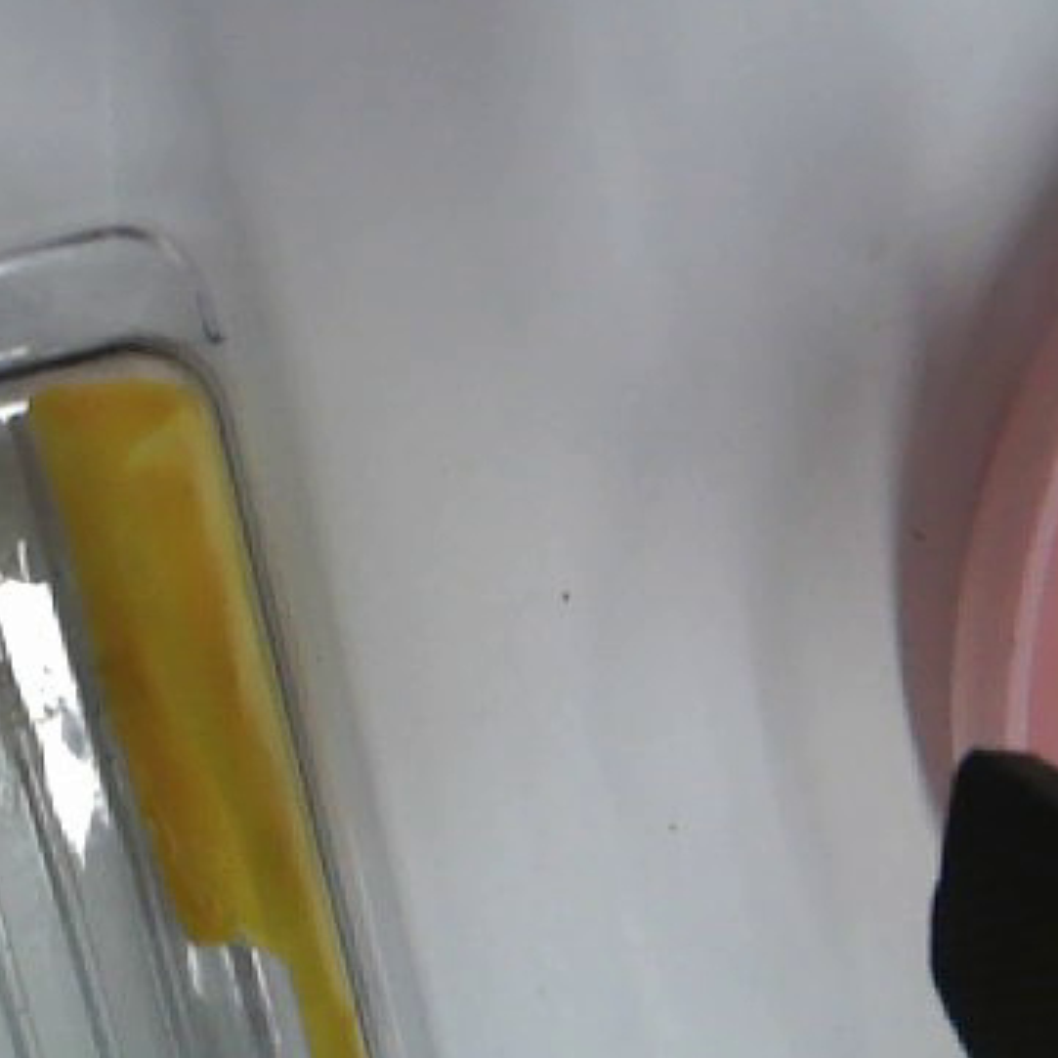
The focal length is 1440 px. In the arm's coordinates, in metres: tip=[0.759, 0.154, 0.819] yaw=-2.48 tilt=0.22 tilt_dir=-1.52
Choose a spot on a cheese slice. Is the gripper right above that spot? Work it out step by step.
Cheese slice: at (203, 728)
Where the gripper would land: (267, 592)
Offset right in the picture ≈ -0.009 m
Offset up in the picture ≈ -0.017 m
Picture right, in the arm's axes = (cos(yaw), sin(yaw)) = (cos(-2.48), sin(-2.48)) = (-0.789, -0.614)
Picture up, in the arm's axes = (-sin(yaw), cos(yaw)) = (0.614, -0.789)
Move = offset right * picture right + offset up * picture up = -0.009 * (-0.789, -0.614) + (-0.017) * (0.614, -0.789) = (-0.003, 0.019) m
New position = tip + move = (0.759, 0.154) + (-0.003, 0.019) = (0.756, 0.173) m
Distance to move = sqrt((-0.003)^2 + 0.019^2) = 0.019 m
Lined up (within 0.02 m)? 0.019 < 0.02, so yes
